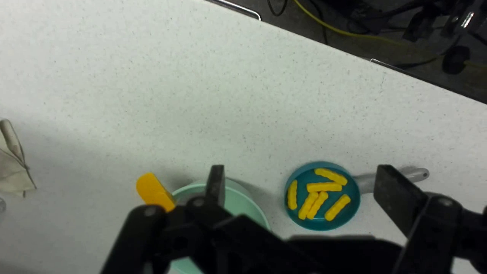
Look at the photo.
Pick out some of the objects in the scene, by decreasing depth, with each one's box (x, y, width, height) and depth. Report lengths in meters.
1. beige cloth glove: [0, 119, 36, 77], 0.491 m
2. yellow toy french fry: [325, 194, 26, 27], 0.449 m
3. mint green bowl: [171, 179, 100, 95], 0.448 m
4. yellow toy french fry: [298, 192, 20, 28], 0.440 m
5. yellow toy french fry: [287, 180, 11, 30], 0.440 m
6. yellow toy french fry: [306, 191, 22, 29], 0.438 m
7. yellow toy french fry: [307, 182, 35, 10], 0.433 m
8. yellow toy french fry: [315, 168, 32, 18], 0.425 m
9. teal toy frying pan: [284, 162, 145, 69], 0.422 m
10. yellow-handled utensil: [136, 172, 40, 40], 0.362 m

